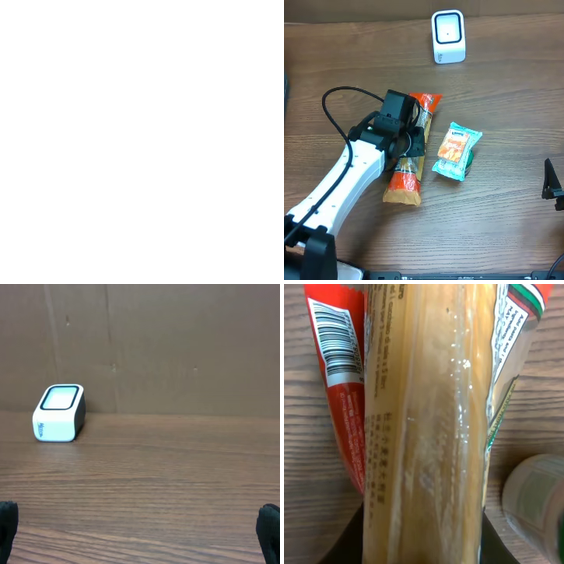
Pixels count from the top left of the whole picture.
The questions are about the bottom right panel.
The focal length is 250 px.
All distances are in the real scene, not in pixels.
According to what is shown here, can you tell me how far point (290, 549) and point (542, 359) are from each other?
0.228 meters

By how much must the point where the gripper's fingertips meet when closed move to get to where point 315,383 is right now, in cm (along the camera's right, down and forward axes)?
(-6.6, -6.0, 6.8)

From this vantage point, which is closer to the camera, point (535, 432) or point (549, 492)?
point (549, 492)

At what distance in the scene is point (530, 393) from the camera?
19.4cm

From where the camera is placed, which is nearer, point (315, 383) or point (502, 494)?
point (315, 383)

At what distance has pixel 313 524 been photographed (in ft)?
0.559

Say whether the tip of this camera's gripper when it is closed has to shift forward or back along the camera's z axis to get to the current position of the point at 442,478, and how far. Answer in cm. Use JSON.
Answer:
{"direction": "back", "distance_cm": 4.1}

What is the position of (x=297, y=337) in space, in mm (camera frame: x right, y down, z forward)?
(-82, -56, 159)

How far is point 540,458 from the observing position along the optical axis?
184mm

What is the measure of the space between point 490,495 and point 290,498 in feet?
0.472

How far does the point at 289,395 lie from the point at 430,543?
0.146 m

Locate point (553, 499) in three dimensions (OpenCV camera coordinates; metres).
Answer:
(0.073, 0.043, 0.146)

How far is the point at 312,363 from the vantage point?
0.531 feet

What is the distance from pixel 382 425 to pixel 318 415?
0.123 meters

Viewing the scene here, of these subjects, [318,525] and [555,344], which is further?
[555,344]

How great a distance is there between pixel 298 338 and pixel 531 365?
6.51 inches

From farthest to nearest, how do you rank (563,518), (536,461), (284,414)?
(536,461) → (284,414) → (563,518)

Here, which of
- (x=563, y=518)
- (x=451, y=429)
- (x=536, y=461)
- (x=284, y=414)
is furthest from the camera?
(x=536, y=461)

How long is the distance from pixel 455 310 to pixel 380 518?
0.049 metres

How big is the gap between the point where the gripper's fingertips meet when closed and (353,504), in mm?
94

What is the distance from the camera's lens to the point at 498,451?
19.3 cm

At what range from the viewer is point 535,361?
0.632ft

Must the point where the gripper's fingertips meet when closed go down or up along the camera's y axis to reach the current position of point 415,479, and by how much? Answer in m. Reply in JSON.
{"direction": "up", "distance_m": 0.022}

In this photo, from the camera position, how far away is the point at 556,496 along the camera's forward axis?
14.5 cm

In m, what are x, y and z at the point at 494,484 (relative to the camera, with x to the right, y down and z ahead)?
(0.054, 0.046, 0.195)

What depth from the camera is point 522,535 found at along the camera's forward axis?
0.576 ft

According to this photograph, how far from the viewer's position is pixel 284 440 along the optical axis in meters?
0.162
